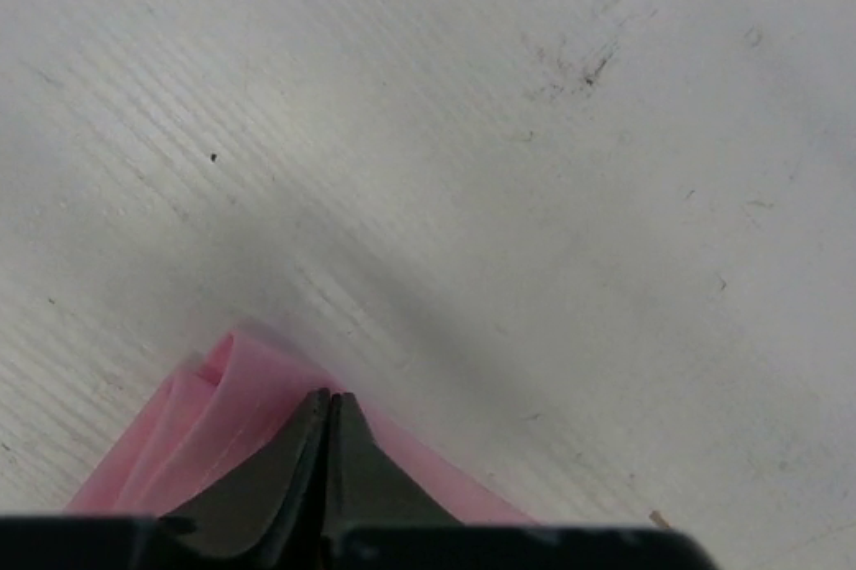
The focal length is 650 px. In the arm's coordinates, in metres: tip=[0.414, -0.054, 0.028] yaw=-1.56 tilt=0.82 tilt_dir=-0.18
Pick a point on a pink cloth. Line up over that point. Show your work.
Pink cloth: at (212, 413)
Where the gripper would land: (328, 394)
Gap right in the image ≈ -0.028 m
Gap up in the image ≈ -0.003 m
Image right, in the arm's axes = (cos(yaw), sin(yaw)) = (cos(-1.56), sin(-1.56)) = (0.011, -1.000)
Image up, in the arm's axes = (-sin(yaw), cos(yaw)) = (1.000, 0.011)
Move = gap right × image right + gap up × image up = -0.028 × (0.011, -1.000) + (-0.003) × (1.000, 0.011) = (-0.003, 0.028) m
Goal = tip + move = (0.414, -0.054) + (-0.003, 0.028) = (0.411, -0.026) m
Length of the move = √((-0.003)² + 0.028²) = 0.028 m
Lined up before moving (within 0.02 m)? 0.028 ≥ 0.02, so no
